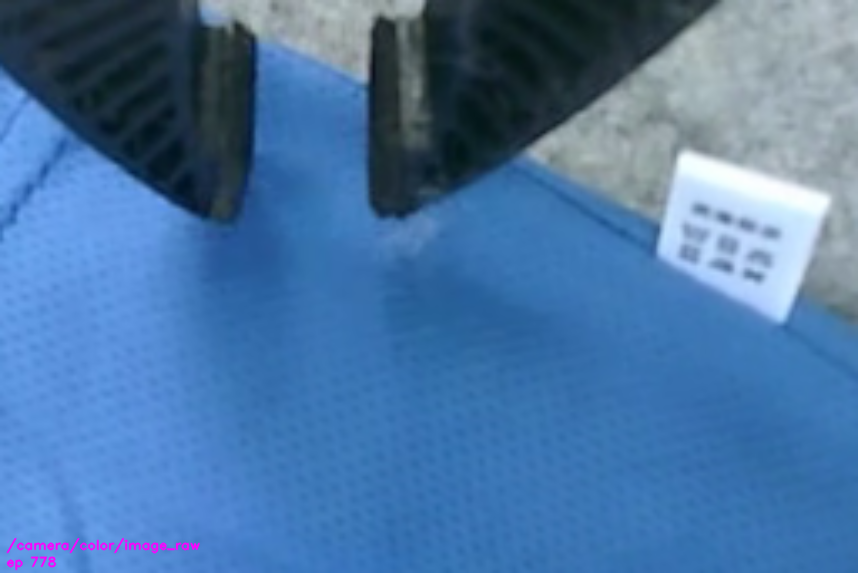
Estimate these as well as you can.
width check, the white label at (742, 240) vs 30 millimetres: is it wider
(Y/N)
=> N
